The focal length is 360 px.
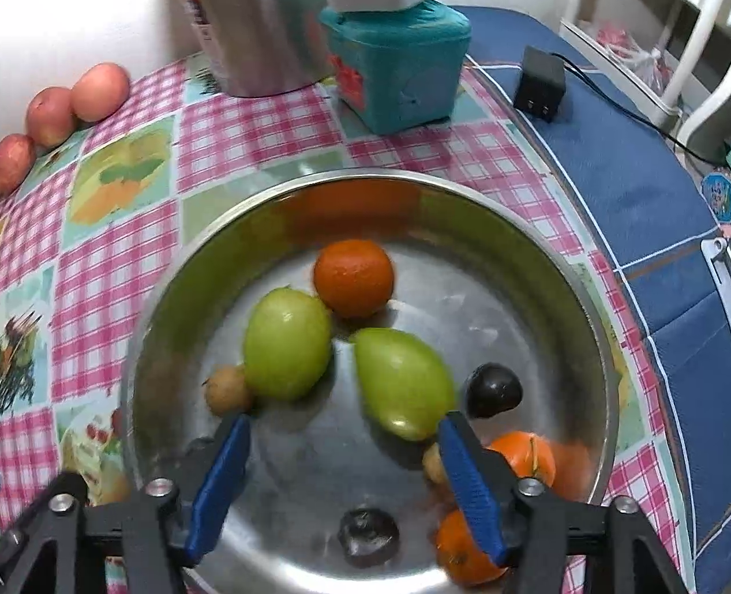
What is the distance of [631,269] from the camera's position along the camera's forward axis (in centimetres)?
19.2

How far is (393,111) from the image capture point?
0.215m

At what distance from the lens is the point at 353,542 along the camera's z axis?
126mm

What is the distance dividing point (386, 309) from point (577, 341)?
10.0 cm

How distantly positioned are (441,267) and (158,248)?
18.0cm

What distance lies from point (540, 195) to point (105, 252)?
310 mm

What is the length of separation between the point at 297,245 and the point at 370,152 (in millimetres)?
90

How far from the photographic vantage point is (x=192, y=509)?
0.198 ft

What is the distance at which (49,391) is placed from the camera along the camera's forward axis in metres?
0.169

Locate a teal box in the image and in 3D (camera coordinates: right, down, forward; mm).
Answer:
[396,63], at (20, -139, 177)

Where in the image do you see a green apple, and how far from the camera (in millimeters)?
[286,343], 140 millimeters

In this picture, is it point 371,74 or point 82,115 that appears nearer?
point 371,74

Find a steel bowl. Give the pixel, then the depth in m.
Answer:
(546, 254), 0.158 m

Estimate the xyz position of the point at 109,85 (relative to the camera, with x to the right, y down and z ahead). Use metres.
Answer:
(-0.265, -0.236, 0.254)

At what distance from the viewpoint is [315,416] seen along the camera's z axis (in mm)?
165

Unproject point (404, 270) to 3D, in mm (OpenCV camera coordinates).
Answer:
(21, -15, 192)

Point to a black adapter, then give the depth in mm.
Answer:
[540, 83], 217 mm

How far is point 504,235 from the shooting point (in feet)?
0.556

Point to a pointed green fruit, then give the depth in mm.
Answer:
[401, 380], 137 mm

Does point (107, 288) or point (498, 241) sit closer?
point (498, 241)

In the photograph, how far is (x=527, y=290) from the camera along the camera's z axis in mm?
170

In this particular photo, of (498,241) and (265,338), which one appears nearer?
(265,338)
